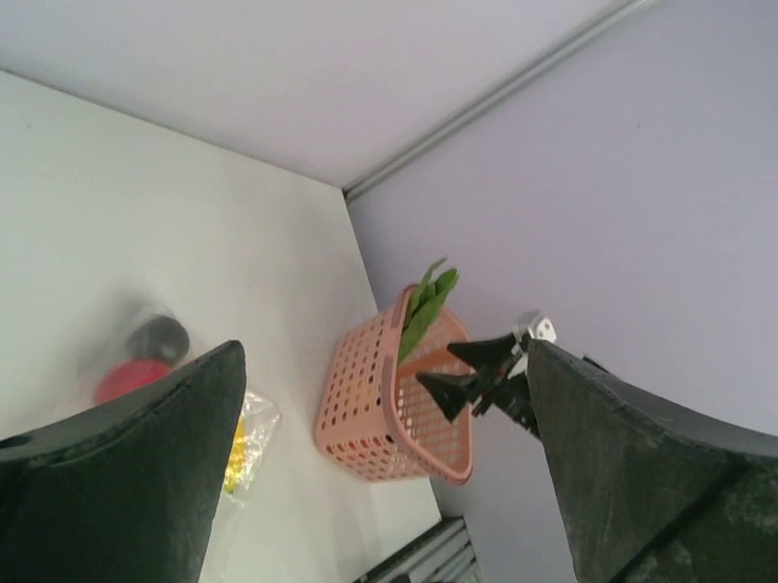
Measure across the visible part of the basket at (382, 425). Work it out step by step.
Physical size: about 26.4 cm
Edge pixels: (393, 478), (398, 298)
Apparent size = sqrt((398 - 393)^2 + (478 - 298)^2) = 180 px
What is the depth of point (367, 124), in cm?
87.9
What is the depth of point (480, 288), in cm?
91.3
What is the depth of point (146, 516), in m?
0.089
